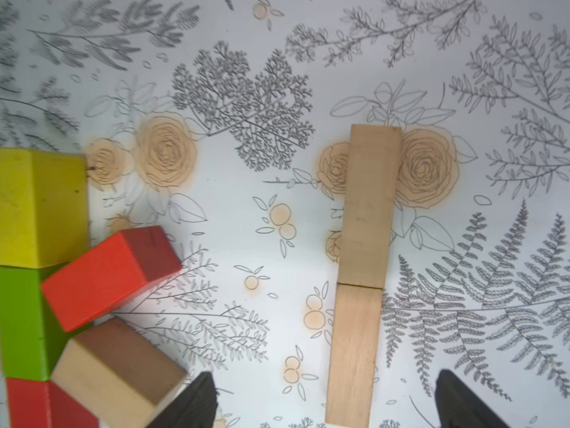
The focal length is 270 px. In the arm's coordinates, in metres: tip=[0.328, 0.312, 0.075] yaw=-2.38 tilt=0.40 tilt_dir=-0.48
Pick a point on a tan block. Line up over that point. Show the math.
Tan block: at (359, 301)
Spot straight below the gripper: (336, 327)
Error right in the picture ~ 0.012 m
Error up in the picture ~ 0.014 m
Picture right, in the arm's axes = (cos(yaw), sin(yaw)) = (cos(-2.38), sin(-2.38)) = (-0.724, -0.690)
Picture up, in the arm's axes = (-sin(yaw), cos(yaw)) = (0.690, -0.724)
Move = error right * picture right + error up * picture up = 0.012 * (-0.724, -0.690) + 0.014 * (0.690, -0.724) = (0.001, -0.018) m
New position = tip + move = (0.328, 0.312) + (0.001, -0.018) = (0.329, 0.294) m
Length of the move = sqrt(0.001**2 + (-0.018)**2) = 0.018 m
Lined up before moving (within 0.02 m)? 0.018 < 0.02, so yes
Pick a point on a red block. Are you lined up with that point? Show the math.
Red block: at (134, 258)
Spot straight below the gripper: (336, 327)
Error right in the picture ~ -0.103 m
Error up in the picture ~ 0.034 m
Picture right, in the arm's axes = (cos(yaw), sin(yaw)) = (cos(-2.38), sin(-2.38)) = (-0.724, -0.690)
Picture up, in the arm's axes = (-sin(yaw), cos(yaw)) = (0.690, -0.724)
Move = error right * picture right + error up * picture up = -0.103 * (-0.724, -0.690) + 0.034 * (0.690, -0.724) = (0.098, 0.046) m
New position = tip + move = (0.328, 0.312) + (0.098, 0.046) = (0.426, 0.358) m
Length of the move = sqrt(0.098**2 + 0.046**2) = 0.108 m
Lined up (within 0.02 m)? 0.108 >= 0.02, so no
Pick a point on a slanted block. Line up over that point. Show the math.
Slanted block: at (33, 180)
Spot straight below the gripper: (336, 327)
Error right in the picture ~ -0.158 m
Error up in the picture ~ 0.072 m
Picture right, in the arm's axes = (cos(yaw), sin(yaw)) = (cos(-2.38), sin(-2.38)) = (-0.724, -0.690)
Picture up, in the arm's axes = (-sin(yaw), cos(yaw)) = (0.690, -0.724)
Move = error right * picture right + error up * picture up = -0.158 * (-0.724, -0.690) + 0.072 * (0.690, -0.724) = (0.164, 0.057) m
New position = tip + move = (0.328, 0.312) + (0.164, 0.057) = (0.492, 0.369) m
Length of the move = sqrt(0.164**2 + 0.057**2) = 0.174 m
Lined up before moving (within 0.02 m)? 0.174 >= 0.02, so no
